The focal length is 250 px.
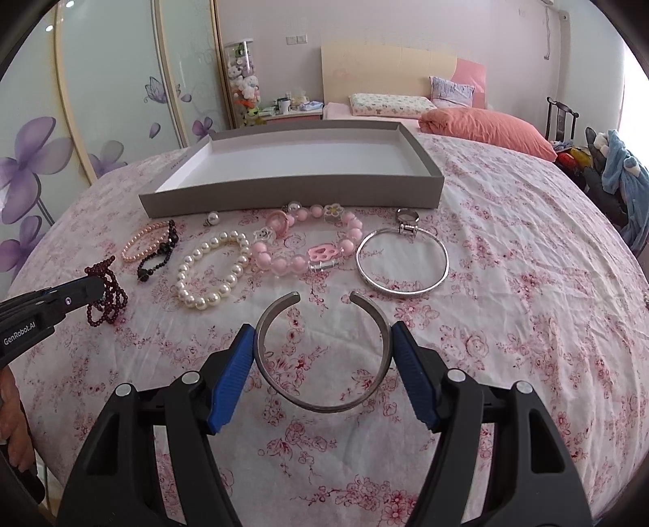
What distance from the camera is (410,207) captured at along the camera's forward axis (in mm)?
222

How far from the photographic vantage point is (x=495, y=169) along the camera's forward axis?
29.8cm

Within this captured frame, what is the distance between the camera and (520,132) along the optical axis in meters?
0.82

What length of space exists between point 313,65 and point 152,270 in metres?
2.22

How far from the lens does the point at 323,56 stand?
5.000 ft

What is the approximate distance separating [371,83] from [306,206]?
207.7 centimetres

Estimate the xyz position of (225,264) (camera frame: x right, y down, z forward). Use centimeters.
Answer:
(-7.6, 0.1, 18.5)

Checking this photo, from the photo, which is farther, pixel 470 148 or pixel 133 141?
pixel 133 141

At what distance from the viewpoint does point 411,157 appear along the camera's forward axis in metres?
0.29

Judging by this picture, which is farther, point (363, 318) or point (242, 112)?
point (242, 112)

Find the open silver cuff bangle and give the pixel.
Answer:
(324, 352)

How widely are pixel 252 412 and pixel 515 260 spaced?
0.733 ft

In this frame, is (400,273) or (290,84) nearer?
(400,273)

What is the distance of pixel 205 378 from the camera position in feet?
0.24

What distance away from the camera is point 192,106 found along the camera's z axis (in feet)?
4.37

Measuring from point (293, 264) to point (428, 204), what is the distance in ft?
0.46

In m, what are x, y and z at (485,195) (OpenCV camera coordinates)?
(0.188, -0.079, 0.240)

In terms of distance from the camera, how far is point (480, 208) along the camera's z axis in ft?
0.73
